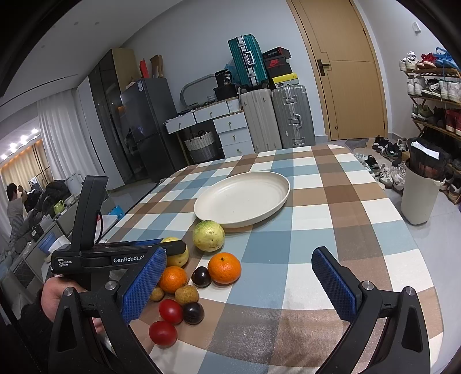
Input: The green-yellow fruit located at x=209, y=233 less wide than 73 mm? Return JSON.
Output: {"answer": true}
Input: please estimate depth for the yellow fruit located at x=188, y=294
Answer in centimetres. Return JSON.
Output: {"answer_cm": 17.8}
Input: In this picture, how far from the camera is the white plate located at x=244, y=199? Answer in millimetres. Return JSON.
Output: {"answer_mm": 378}
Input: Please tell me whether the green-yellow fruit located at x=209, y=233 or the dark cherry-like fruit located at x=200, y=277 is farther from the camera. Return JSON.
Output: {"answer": "green-yellow fruit"}
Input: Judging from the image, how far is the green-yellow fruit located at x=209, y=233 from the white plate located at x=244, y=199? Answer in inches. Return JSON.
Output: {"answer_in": 6.0}
